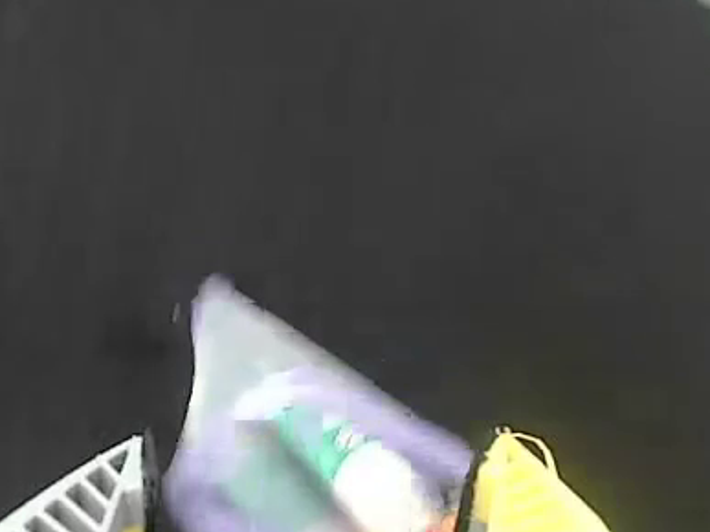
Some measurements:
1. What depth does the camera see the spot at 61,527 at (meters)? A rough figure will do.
0.10 m
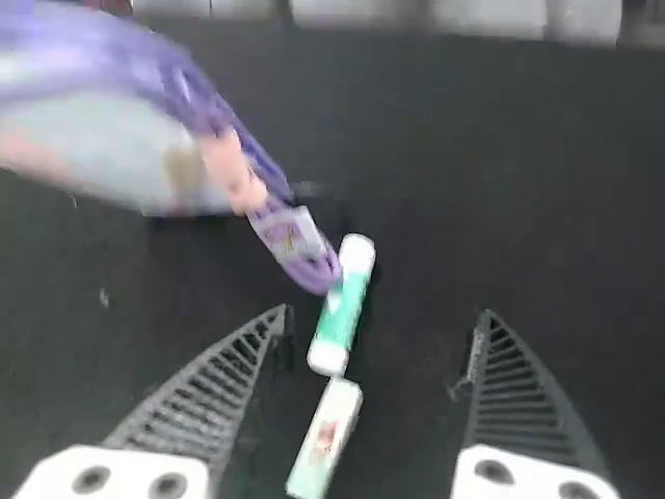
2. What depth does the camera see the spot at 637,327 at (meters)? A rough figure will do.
0.24 m
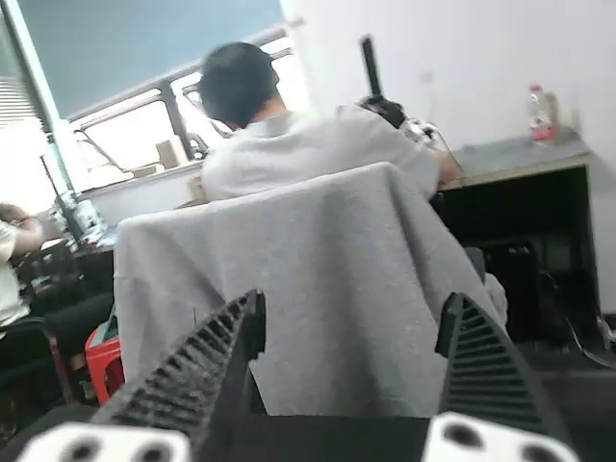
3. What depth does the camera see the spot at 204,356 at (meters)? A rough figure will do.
0.10 m
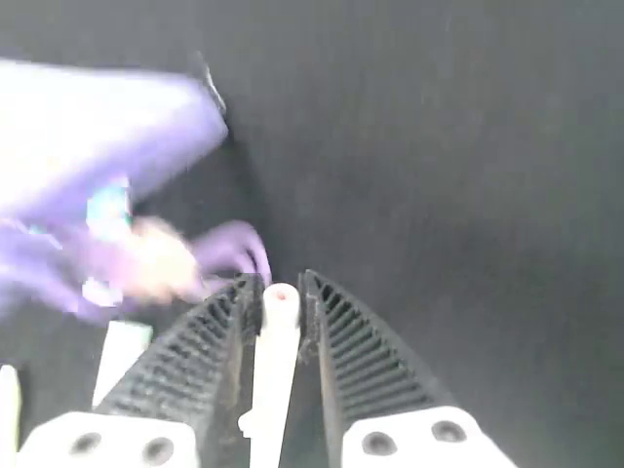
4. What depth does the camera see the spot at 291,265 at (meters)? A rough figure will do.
0.24 m
